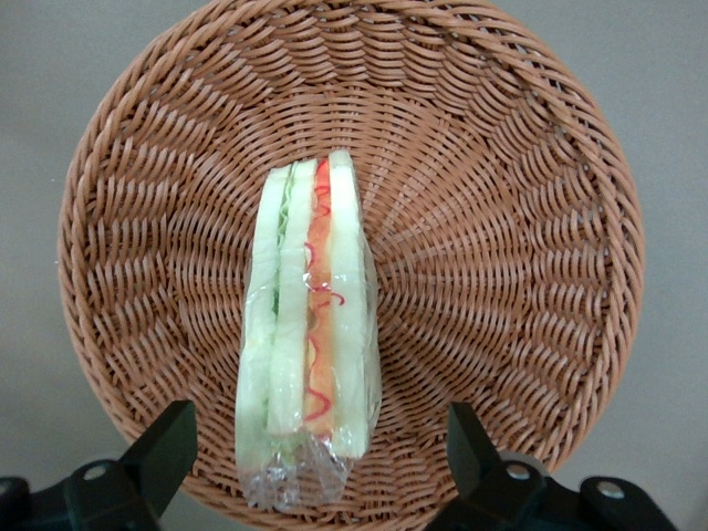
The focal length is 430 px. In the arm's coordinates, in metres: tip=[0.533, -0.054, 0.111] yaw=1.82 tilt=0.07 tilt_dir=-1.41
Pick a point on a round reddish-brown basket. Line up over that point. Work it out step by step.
Round reddish-brown basket: at (502, 220)
Where the gripper would land: (325, 408)
Gap right in the picture ≈ 0.088 m
Gap up in the picture ≈ 0.066 m
Picture right, in the arm's axes = (cos(yaw), sin(yaw)) = (cos(1.82), sin(1.82)) = (-0.247, 0.969)
Picture up, in the arm's axes = (-sin(yaw), cos(yaw)) = (-0.969, -0.247)
Move = gap right · picture right + gap up · picture up = 0.088 · (-0.247, 0.969) + 0.066 · (-0.969, -0.247) = (-0.086, 0.069) m
Goal = tip + move = (0.533, -0.054) + (-0.086, 0.069) = (0.447, 0.015) m
Distance to move = √((-0.086)² + 0.069²) = 0.110 m
Already lined up (within 0.02 m)? 0.110 ≥ 0.02, so no
